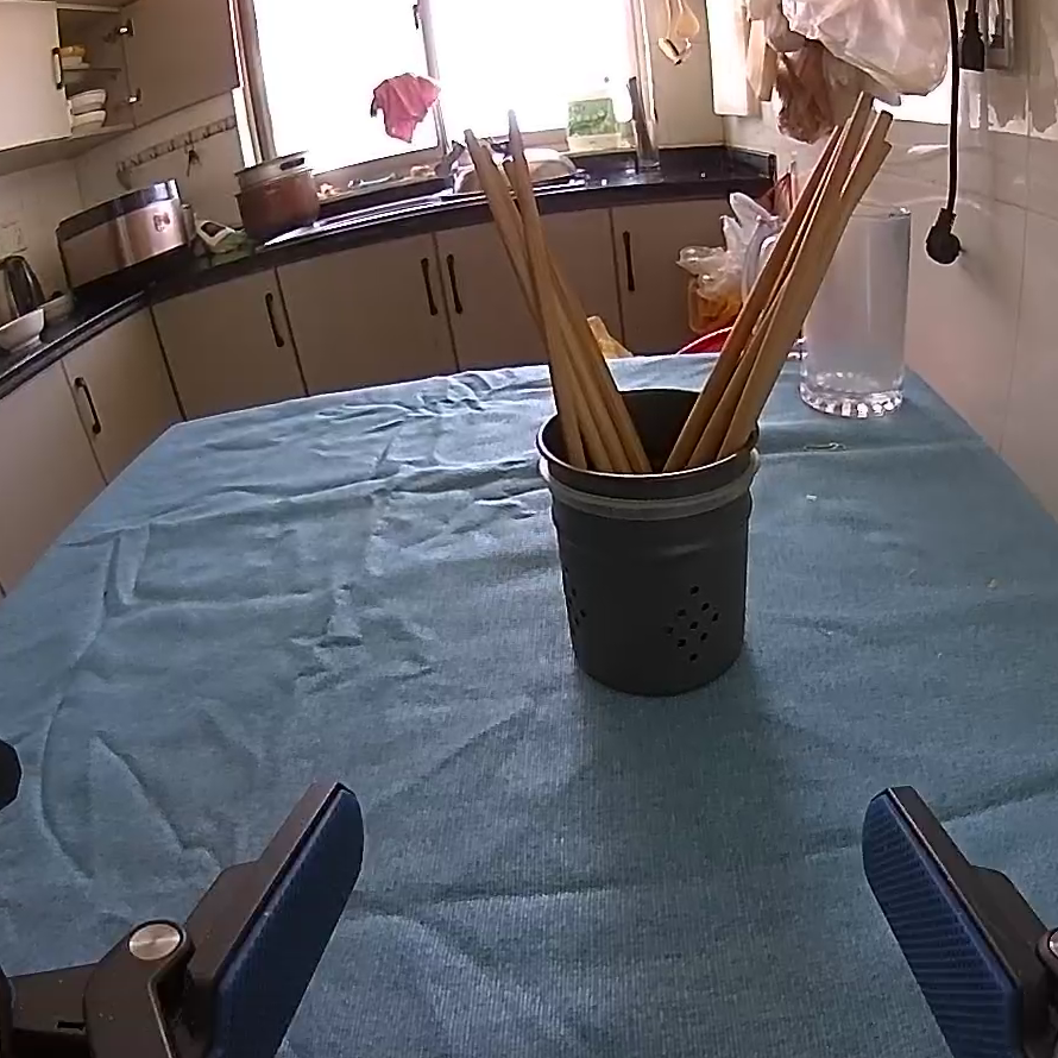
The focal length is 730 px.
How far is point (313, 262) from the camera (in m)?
1.361
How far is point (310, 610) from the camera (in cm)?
35.6
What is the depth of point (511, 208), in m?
0.253
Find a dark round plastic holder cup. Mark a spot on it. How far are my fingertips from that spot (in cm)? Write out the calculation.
Where the fingertips would meet: pixel (615, 794), depth ≈ 12.9 cm
Dark round plastic holder cup: pixel (654, 552), depth ≈ 24.9 cm
Ahead = object depth − fingertip depth = 24.9 − 12.9 = 12.0 cm
Right of the fingertips ≈ 1.4 cm
Down from the fingertips ≈ -5.1 cm
Distance = √(ahead² + right² + down²) = √(12.0² + 1.4² + (-5.1)²) = 13.1 cm
